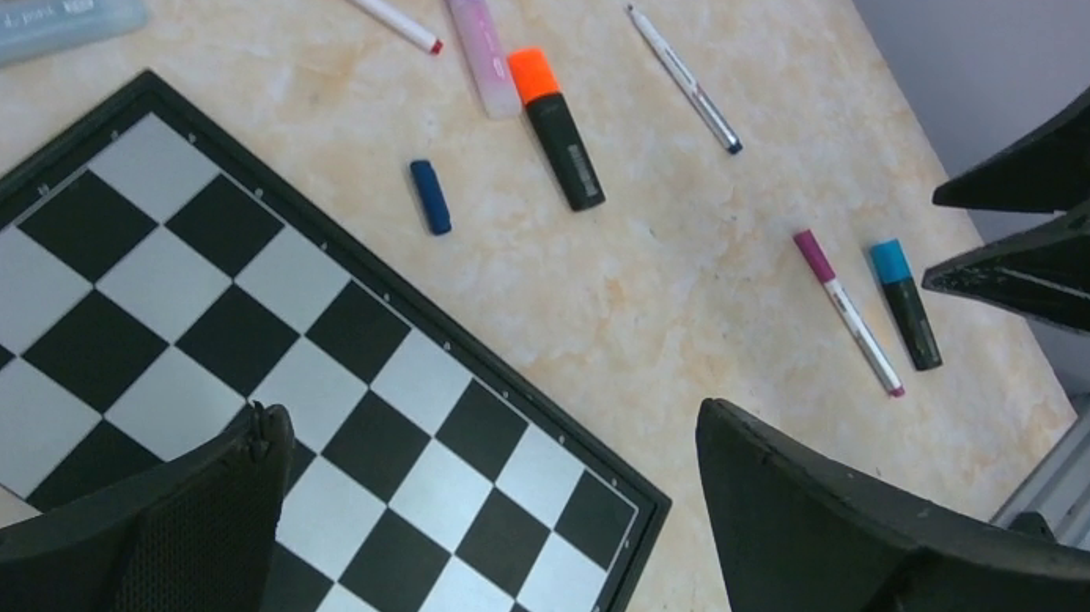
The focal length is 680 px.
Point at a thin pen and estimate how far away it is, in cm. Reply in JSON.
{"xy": [683, 79], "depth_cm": 49.5}
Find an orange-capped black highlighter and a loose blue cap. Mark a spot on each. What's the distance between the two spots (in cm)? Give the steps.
Orange-capped black highlighter: at (554, 106), depth ≈ 41.5 cm
Loose blue cap: at (430, 197), depth ≈ 36.7 cm
Offset in the image plane ≈ 9.6 cm
Depth offset = 41.5 − 36.7 = 4.8 cm
Straight-line distance = √(offset in the image plane² + depth offset²) = √(9.6² + 4.8²) = 10.7 cm
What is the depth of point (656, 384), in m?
0.411
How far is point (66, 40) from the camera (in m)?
0.307
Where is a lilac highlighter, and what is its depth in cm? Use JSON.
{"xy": [477, 30], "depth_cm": 41.0}
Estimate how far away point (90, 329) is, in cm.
25.2
